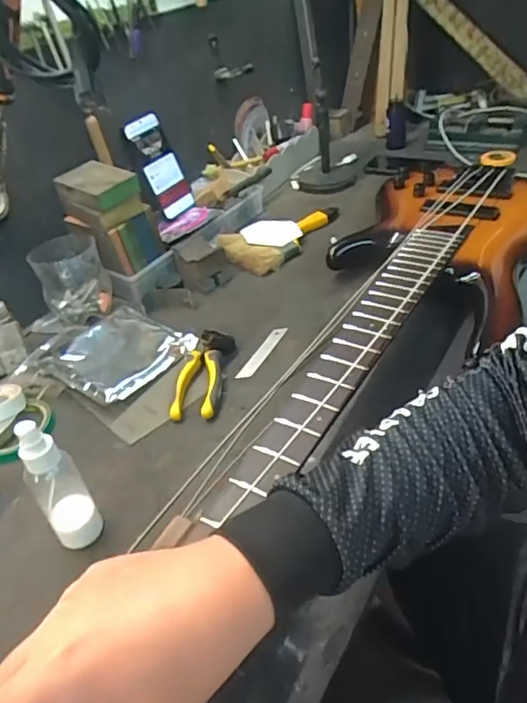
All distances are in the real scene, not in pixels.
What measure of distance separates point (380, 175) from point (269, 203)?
0.736 feet

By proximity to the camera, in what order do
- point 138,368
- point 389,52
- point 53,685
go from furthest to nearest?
point 389,52, point 138,368, point 53,685

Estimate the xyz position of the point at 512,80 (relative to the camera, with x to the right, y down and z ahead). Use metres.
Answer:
(0.550, -0.599, 1.201)

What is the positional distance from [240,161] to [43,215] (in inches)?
16.55

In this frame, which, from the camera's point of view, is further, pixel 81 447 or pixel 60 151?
pixel 60 151

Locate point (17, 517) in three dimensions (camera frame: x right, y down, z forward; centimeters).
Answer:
(-23.5, 15.9, 51.9)

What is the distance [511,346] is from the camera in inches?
15.69

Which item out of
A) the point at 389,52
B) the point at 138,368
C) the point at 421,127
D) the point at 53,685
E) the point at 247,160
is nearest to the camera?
the point at 53,685

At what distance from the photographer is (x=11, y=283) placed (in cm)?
73.9

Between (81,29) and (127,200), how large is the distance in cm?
27.7

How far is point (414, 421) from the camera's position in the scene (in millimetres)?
372

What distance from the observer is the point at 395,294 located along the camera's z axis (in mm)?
626

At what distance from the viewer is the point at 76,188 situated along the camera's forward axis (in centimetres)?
71.5

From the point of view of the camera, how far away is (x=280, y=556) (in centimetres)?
29.4

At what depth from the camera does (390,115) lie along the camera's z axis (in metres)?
1.16

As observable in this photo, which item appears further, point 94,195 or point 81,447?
point 94,195

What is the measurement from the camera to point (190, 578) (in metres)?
0.28

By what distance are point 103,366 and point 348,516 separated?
432 mm

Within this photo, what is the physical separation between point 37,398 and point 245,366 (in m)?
0.25

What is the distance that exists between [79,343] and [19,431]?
0.31m

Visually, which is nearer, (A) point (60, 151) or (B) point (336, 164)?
(A) point (60, 151)

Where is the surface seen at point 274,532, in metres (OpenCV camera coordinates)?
(0.006, 0.102, 0.308)

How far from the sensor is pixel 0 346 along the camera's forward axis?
0.69 metres
